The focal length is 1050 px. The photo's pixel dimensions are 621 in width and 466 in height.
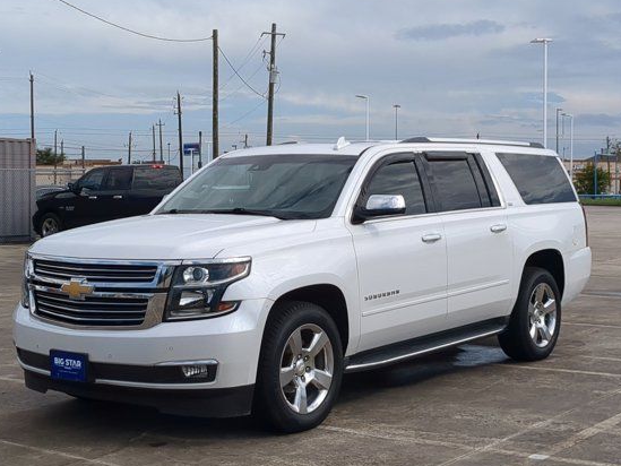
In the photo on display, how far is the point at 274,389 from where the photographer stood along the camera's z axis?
6409 mm

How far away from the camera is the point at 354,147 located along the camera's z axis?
7875mm

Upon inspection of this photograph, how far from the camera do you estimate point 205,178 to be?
27.3 ft

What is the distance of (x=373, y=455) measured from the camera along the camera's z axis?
6.18 metres

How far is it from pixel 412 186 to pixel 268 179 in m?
1.09

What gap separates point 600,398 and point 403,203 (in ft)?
6.80

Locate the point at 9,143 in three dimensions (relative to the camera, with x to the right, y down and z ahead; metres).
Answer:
(-7.63, -2.28, 26.65)

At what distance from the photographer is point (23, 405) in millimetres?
7682

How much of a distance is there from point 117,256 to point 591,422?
3.24 m

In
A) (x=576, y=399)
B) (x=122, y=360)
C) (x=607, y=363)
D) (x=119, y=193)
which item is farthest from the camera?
(x=119, y=193)

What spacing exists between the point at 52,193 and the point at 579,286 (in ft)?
59.9

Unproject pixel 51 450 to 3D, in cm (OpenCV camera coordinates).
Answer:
(-157, 132, 641)

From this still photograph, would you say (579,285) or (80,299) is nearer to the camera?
(80,299)

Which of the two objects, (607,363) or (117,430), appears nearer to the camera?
(117,430)

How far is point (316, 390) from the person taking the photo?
270 inches

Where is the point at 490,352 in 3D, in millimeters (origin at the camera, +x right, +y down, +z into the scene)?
(1659, 1100, 9757)

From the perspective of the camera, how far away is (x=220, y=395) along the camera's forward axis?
619 centimetres

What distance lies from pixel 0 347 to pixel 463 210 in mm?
4896

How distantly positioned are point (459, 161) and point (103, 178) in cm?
1788

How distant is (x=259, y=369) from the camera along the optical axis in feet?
20.9

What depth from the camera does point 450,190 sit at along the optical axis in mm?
8304

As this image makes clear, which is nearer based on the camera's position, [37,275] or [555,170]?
[37,275]

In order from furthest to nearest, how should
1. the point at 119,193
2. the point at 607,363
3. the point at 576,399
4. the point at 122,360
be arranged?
the point at 119,193
the point at 607,363
the point at 576,399
the point at 122,360
